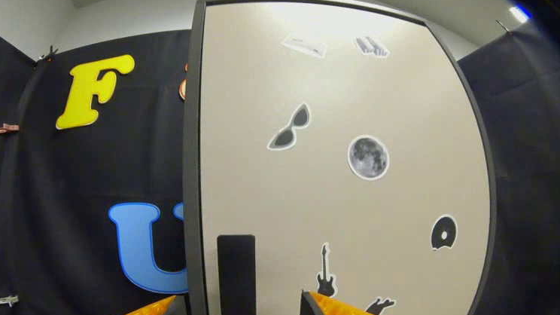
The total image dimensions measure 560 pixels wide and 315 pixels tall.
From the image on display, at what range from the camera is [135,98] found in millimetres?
646

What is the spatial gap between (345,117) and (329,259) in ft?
0.512

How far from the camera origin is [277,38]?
10.33 inches

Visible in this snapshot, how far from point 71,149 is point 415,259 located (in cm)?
87.1

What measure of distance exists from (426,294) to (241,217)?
9.13 inches

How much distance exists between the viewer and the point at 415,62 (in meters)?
0.268

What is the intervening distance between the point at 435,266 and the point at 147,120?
2.459 ft

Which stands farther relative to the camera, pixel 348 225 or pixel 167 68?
pixel 167 68

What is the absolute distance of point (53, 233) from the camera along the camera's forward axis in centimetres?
47.3

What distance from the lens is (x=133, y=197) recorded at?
22.71 inches

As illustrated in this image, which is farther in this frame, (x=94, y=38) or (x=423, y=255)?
(x=94, y=38)

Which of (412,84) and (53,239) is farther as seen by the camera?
(53,239)

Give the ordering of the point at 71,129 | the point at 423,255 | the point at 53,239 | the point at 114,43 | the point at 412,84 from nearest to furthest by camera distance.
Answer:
the point at 423,255 < the point at 412,84 < the point at 53,239 < the point at 71,129 < the point at 114,43

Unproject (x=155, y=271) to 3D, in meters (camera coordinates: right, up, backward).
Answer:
(-0.332, -0.349, -0.536)

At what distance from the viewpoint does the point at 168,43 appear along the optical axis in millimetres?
718

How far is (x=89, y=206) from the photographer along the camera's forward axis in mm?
540

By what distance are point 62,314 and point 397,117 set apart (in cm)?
103.8

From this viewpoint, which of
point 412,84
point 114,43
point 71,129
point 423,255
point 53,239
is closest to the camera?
point 423,255

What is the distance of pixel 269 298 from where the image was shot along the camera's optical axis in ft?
0.632

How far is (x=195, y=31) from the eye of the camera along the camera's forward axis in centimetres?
30.1

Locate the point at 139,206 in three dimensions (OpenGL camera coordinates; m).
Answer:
(-0.375, -0.144, -0.573)

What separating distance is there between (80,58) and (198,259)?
0.965 meters

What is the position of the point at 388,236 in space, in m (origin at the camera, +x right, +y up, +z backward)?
(0.108, -0.082, -0.213)
